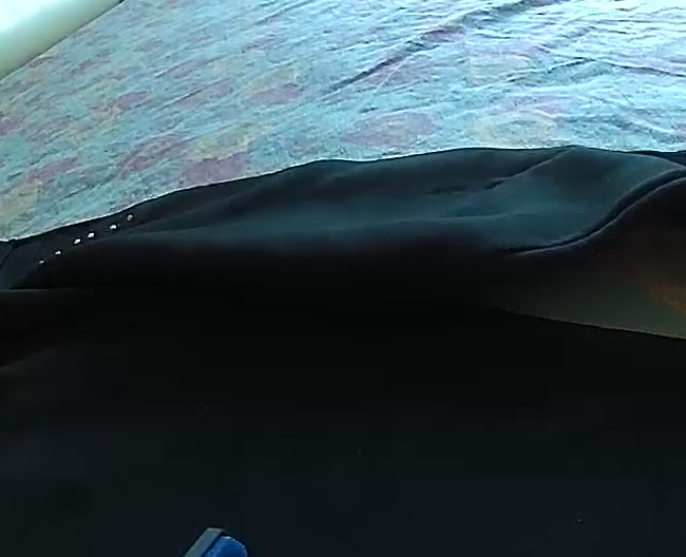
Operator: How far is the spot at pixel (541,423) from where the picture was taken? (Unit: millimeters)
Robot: Roughly 258 millimeters.
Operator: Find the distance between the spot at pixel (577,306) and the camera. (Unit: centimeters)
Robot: Depth: 31.4 centimeters.
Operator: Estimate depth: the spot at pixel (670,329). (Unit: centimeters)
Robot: 28.7 centimeters or so.
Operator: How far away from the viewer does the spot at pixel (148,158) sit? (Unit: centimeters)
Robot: It's roughly 62.4 centimeters from the lens.
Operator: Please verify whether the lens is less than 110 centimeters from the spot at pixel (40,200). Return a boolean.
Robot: True
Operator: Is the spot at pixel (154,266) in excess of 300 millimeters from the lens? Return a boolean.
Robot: True
